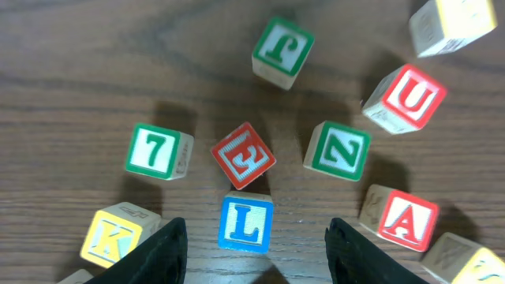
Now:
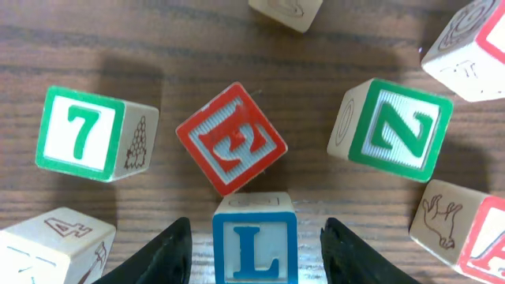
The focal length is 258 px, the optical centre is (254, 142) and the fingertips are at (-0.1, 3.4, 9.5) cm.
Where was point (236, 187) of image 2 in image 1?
[245, 183]
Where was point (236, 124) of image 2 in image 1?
[246, 146]
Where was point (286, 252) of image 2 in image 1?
[263, 226]
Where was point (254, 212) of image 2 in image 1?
[248, 199]
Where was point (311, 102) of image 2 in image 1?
[293, 134]
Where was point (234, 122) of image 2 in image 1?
[245, 145]
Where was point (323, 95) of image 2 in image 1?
[300, 129]
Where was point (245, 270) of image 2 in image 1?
[237, 234]
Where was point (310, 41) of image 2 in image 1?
[291, 95]
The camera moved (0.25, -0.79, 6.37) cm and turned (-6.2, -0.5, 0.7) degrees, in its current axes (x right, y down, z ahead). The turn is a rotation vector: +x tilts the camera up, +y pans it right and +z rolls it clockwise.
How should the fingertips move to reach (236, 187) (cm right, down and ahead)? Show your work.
Match in image 1: (245, 183)
Lens distortion: small
With the camera's turn undone = (245, 183) rotated by (6.2, 0.5, -0.7) degrees = (248, 155)
Disparity in y = 155 - 187 = -32 px
Pixels from centre = 155 - 142 = 13 px
Depth = (focal length * move down - pixels from centre * move ahead) / disparity = (258 * (-0.79) - 13 * 6.37) / (-32) = (-203.82 - 82.81) / (-32) = -286.63 / (-32) = 9.0 cm
Right of the camera = (x - centre x) * depth / focal length = (236 - 254) * 9.0 / 258 = -0.6 cm
Down from the camera = (y - centre y) * depth / focal length = (187 - 142) * 9.0 / 258 = 1.6 cm
Offset = (right, down, depth) - fingertips = (-0.6, 1.6, 9.0) - (-0.1, 3.4, 9.5) = (-0.5, -1.8, -0.5) cm
Is that point where the fingertips would close? no
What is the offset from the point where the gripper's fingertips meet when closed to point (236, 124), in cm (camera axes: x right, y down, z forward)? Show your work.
Match in image 1: (246, 146)
Lens distortion: small
With the camera's turn undone = (246, 146) rotated by (6.2, 0.5, -0.7) degrees = (248, 118)
Disparity in x = 248 - 236 = 12 px
Pixels from centre = 248 - 254 = -6 px
Depth = (focal length * move right - pixels from centre * move ahead) / disparity = (258 * 0.25 - (-6) * 6.37) / 12 = (64.5 - (-38.22)) / 12 = 102.72 / 12 = 8.6 cm
Right of the camera = (x - centre x) * depth / focal length = (236 - 254) * 8.6 / 258 = -0.6 cm
Down from the camera = (y - centre y) * depth / focal length = (124 - 142) * 8.6 / 258 = -0.6 cm
Offset = (right, down, depth) - fingertips = (-0.6, -0.6, 8.6) - (-0.1, 3.4, 9.5) = (-0.5, -4.0, -0.9) cm
Is that point where the fingertips would close? no
